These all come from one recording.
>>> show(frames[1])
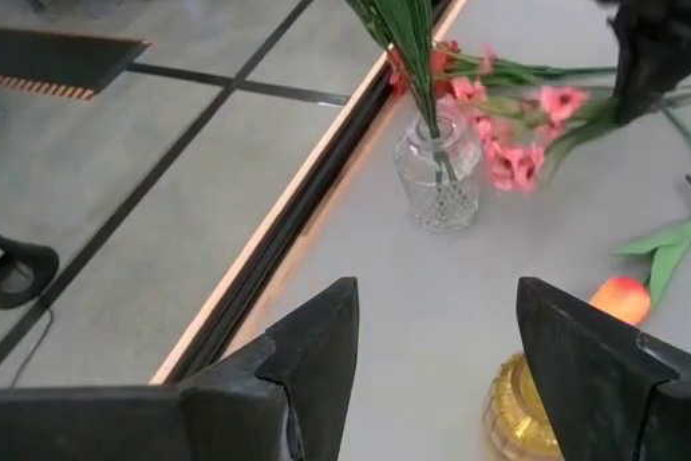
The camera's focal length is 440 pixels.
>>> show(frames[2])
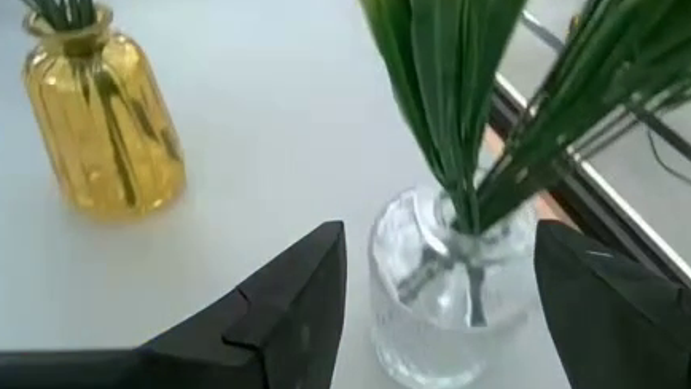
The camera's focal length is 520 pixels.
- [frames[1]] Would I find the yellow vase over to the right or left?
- Right
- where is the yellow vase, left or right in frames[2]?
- Left
